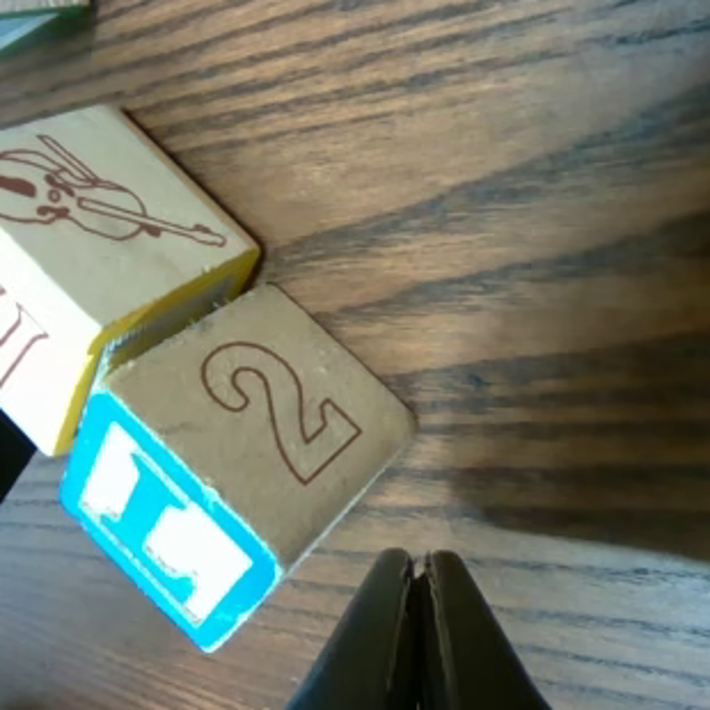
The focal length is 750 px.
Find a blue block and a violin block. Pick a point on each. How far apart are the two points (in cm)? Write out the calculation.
Blue block: at (179, 541), depth ~ 8.8 cm
Violin block: at (72, 250), depth ~ 8.7 cm
Difference across the image ~ 3.7 cm
Depth difference = 8.8 - 8.7 = 0.1 cm
Straight-line distance = sqrt(difference across the image**2 + depth difference**2) = sqrt(3.7**2 + 0.1**2) = 3.7 cm
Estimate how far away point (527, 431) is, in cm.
9.6
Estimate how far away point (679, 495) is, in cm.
8.8
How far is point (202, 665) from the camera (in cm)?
17.3
